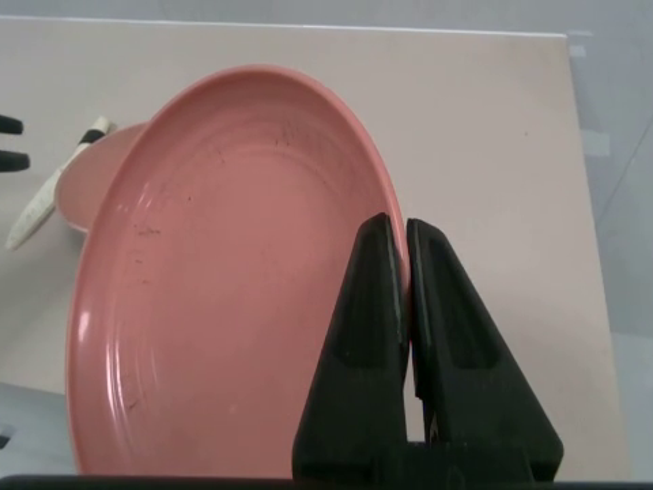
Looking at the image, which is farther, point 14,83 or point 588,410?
point 14,83

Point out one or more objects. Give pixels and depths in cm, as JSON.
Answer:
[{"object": "plate", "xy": [206, 272], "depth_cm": 19.2}]

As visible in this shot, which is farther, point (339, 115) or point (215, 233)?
point (215, 233)

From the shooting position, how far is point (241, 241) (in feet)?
0.604

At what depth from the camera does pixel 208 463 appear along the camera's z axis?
0.545ft

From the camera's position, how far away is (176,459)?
0.567 ft

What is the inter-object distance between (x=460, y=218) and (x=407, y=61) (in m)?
0.286

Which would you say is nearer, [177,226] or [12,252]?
[177,226]

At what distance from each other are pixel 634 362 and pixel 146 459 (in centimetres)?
116.9

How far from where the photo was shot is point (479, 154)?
19.74 inches

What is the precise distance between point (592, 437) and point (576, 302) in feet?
0.370

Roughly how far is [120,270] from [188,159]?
60 mm

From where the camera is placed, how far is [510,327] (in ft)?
1.191

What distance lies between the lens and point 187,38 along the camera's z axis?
724 millimetres

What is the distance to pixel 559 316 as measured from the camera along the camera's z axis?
36.6 cm

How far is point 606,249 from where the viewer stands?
884 millimetres

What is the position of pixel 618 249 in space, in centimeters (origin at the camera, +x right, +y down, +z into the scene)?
(60.6, 1.0, 88.2)

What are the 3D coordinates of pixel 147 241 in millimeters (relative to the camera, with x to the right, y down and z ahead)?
(-80, -2, 209)
